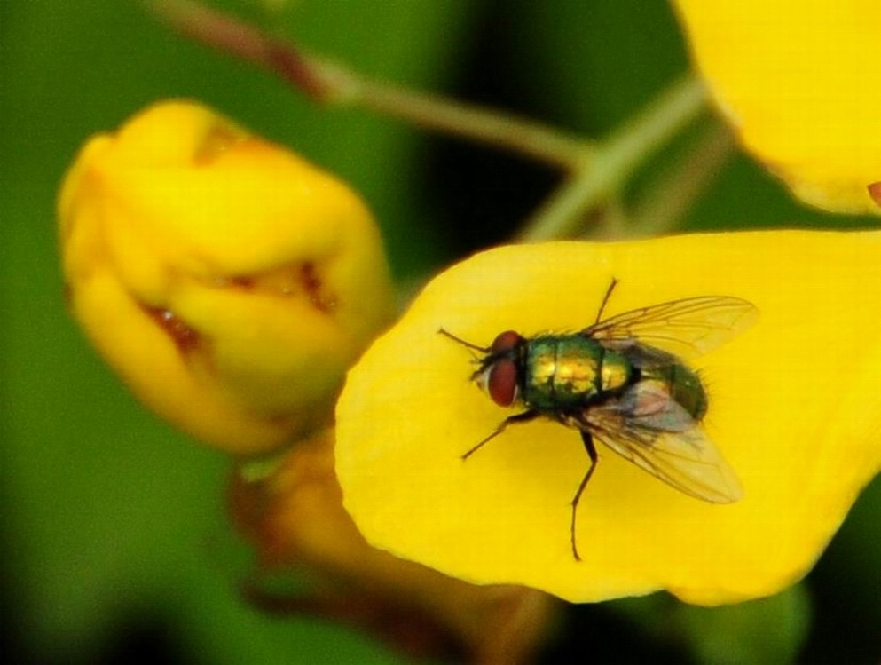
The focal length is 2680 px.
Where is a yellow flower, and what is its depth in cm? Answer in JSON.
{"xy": [221, 274], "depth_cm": 10.7}
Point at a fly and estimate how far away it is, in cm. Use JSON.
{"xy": [623, 388], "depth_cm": 10.5}
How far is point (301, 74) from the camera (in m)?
0.122
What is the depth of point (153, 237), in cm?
10.6
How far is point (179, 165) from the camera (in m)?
0.108
